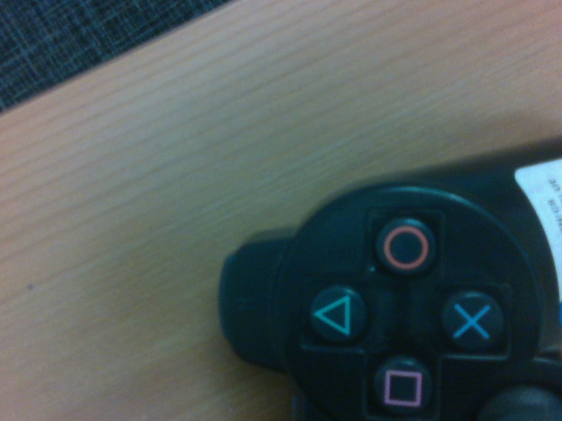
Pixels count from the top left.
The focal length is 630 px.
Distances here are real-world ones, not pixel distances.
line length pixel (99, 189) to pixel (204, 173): 2.2 cm
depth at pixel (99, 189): 13.2 cm
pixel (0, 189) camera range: 13.1 cm
